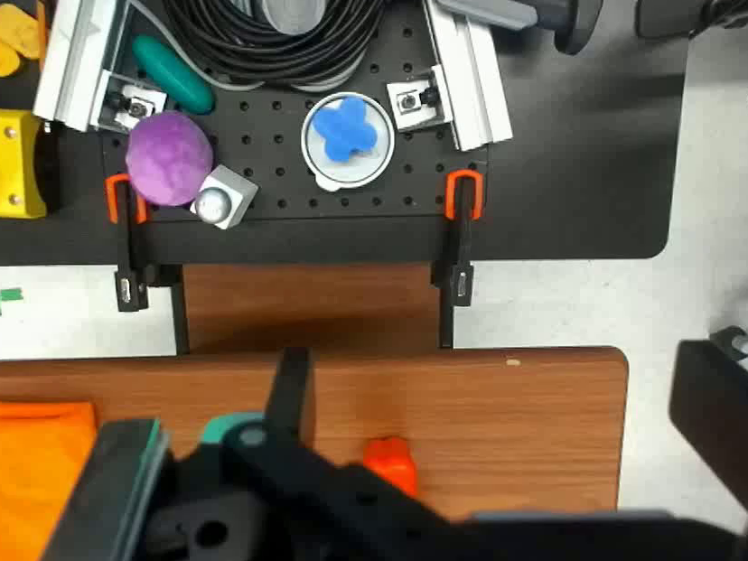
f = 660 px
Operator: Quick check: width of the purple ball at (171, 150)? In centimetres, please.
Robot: 6.0 centimetres
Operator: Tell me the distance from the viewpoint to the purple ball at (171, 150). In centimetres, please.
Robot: 46.8 centimetres
